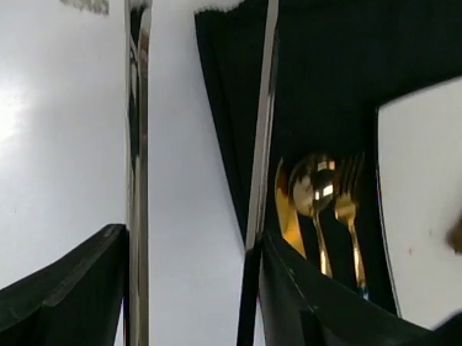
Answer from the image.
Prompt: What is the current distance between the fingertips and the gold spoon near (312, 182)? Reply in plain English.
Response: About 197mm from the gold spoon near (312, 182).

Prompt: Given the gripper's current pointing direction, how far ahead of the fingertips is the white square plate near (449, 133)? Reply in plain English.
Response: 184mm ahead.

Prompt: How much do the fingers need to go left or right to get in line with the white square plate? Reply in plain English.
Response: 188mm to the right to line up with the white square plate.

